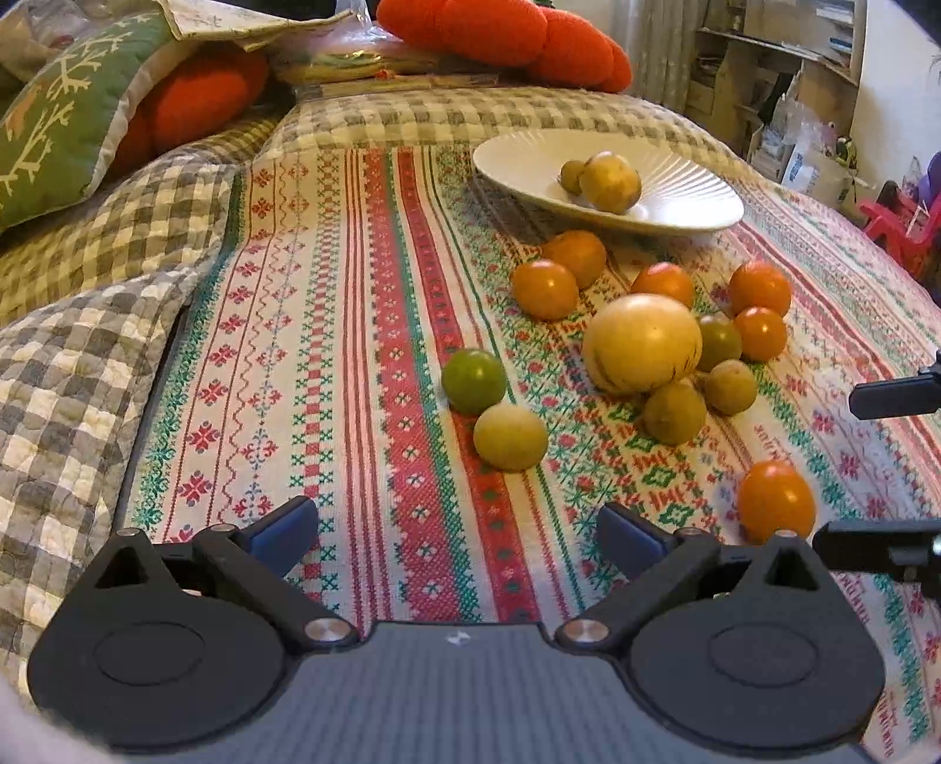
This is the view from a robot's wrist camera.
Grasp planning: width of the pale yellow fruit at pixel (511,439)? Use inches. Looks like 1.1 inches.
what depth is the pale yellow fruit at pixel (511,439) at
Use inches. 6.3 inches.
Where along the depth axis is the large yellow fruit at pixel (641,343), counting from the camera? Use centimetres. Approximately 16.4 centimetres.
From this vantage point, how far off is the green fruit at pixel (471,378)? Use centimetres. Depth: 17.8 centimetres.
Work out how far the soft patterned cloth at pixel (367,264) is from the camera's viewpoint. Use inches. 10.8 inches, roughly.
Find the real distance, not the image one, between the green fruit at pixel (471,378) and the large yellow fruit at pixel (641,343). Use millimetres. Just about 71 millimetres.
